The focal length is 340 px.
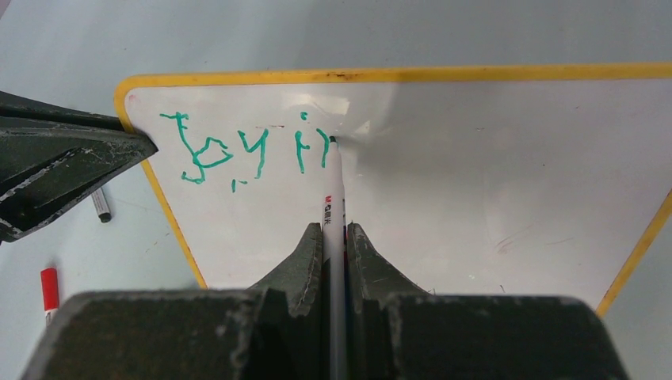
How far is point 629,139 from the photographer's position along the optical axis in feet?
0.52

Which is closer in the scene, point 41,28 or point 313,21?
point 313,21

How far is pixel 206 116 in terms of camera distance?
0.18 metres

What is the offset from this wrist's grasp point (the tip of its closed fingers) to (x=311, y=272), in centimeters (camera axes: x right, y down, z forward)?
(-0.7, 0.4, -6.0)

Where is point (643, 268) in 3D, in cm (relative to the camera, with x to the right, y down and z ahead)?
(25.2, 6.4, 27.8)

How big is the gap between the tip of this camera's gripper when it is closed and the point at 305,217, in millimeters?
70

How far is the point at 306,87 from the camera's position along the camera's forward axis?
0.547ft

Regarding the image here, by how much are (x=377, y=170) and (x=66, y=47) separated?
459mm

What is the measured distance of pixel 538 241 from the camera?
200 millimetres

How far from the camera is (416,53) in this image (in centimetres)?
34.9

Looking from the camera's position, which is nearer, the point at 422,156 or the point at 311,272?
the point at 311,272

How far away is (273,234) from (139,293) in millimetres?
198

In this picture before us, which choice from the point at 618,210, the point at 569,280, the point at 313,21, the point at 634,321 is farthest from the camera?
the point at 313,21

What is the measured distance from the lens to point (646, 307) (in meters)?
0.27

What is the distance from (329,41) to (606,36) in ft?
0.89

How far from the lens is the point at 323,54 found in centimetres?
36.5

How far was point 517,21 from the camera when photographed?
1.114 ft

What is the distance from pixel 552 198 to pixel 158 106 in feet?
0.72

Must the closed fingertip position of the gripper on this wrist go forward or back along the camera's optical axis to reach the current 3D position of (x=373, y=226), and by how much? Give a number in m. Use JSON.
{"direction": "forward", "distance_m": 0.063}

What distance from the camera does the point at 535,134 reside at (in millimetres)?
163

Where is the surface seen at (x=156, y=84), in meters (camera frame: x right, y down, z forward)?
(-0.096, -0.057, 0.178)

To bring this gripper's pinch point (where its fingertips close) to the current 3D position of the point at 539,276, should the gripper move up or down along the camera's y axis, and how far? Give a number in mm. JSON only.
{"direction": "down", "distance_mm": 37}

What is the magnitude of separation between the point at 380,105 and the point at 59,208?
0.615 ft

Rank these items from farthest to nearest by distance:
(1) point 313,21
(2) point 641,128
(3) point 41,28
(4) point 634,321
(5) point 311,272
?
(3) point 41,28, (1) point 313,21, (4) point 634,321, (2) point 641,128, (5) point 311,272

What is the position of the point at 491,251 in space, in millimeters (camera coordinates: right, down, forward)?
(95, 37, 210)

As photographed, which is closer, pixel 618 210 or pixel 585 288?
pixel 618 210

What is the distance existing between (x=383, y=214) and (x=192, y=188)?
12.3cm
